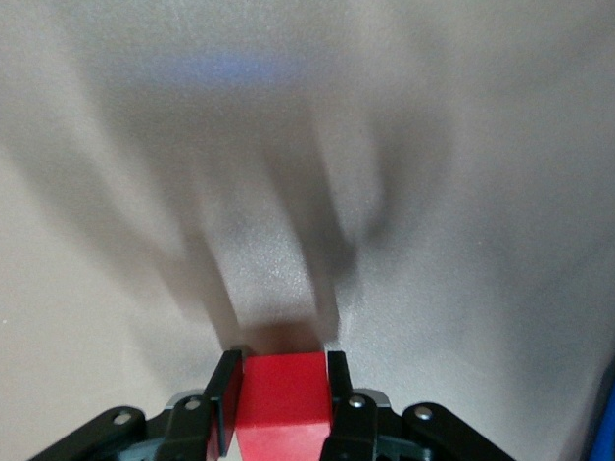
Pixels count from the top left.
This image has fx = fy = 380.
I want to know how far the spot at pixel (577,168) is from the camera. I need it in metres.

0.137 metres.

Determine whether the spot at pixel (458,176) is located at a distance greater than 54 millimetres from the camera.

yes

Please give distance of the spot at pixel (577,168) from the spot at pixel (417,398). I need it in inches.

Somewhere around 4.9 inches.

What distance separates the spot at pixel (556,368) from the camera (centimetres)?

18.6 centimetres or so.

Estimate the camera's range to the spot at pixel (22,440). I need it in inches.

It's roughly 7.0 inches from the lens.

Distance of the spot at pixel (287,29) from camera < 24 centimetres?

yes

